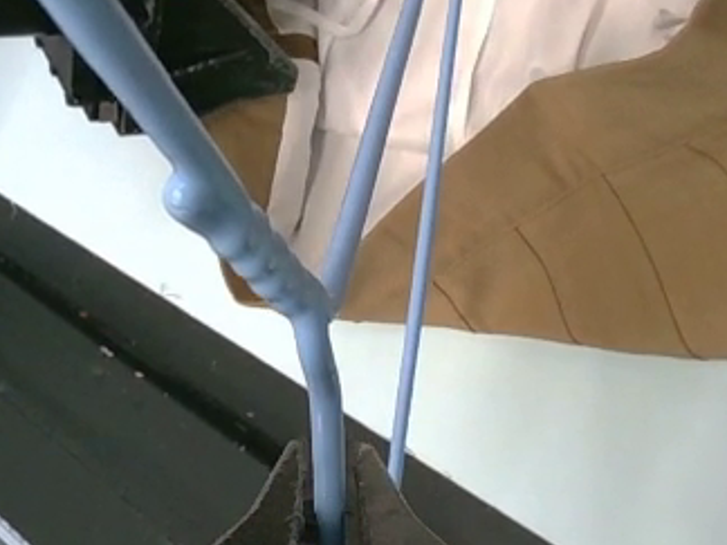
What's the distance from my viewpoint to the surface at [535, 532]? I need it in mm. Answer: Its depth is about 362 mm.
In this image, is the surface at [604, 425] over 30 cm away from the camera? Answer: Yes.
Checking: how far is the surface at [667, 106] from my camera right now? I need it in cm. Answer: I'd say 28.3 cm.
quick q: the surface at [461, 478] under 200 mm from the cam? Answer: No.
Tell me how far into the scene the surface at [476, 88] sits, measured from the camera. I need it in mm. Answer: About 367 mm from the camera.
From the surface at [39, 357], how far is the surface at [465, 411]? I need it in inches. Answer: About 10.2 in.
